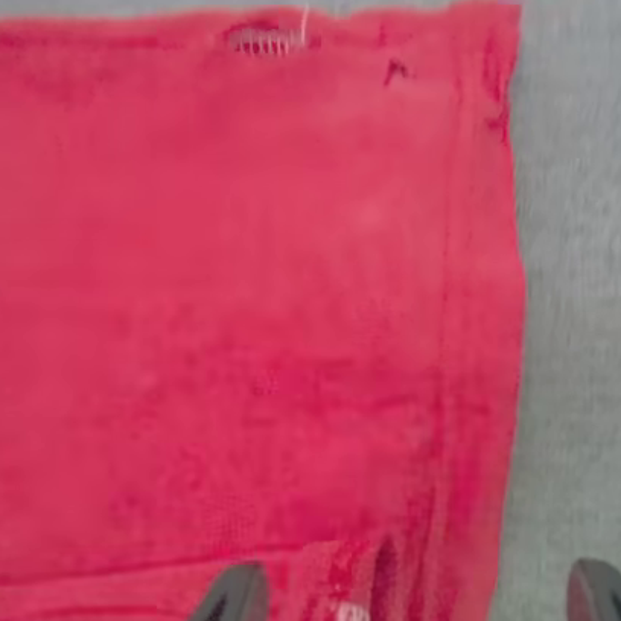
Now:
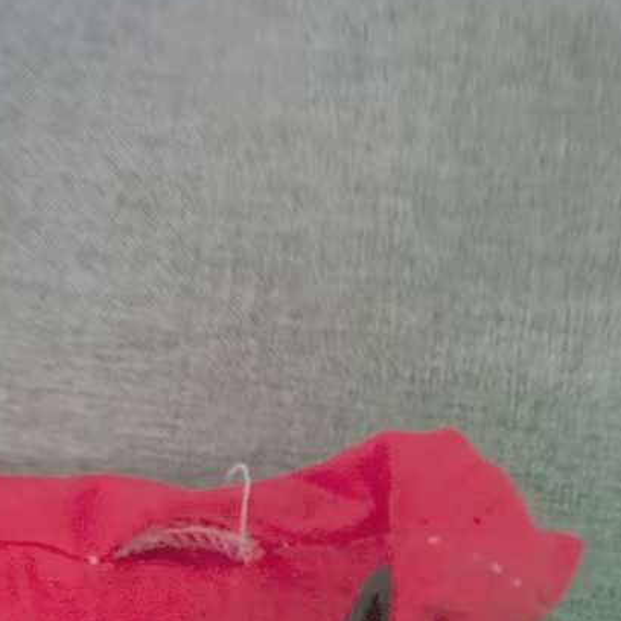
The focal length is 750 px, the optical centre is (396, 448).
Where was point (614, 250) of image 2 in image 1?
out of view
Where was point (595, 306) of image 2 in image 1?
out of view
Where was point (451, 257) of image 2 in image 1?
out of view
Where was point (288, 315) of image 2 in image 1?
out of view
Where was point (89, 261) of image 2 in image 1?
out of view
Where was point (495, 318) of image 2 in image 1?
out of view
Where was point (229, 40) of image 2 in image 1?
out of view
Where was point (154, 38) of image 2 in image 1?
out of view
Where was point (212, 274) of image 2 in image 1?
out of view
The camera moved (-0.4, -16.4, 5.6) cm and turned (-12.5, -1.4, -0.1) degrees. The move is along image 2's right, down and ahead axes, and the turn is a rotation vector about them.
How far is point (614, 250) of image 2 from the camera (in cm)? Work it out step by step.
Same point in image 1: out of view, so can't triangulate
Estimated depth: about 13.6 cm
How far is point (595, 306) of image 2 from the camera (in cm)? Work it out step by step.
Same point in image 1: out of view, so can't triangulate
Estimated depth: about 13.4 cm
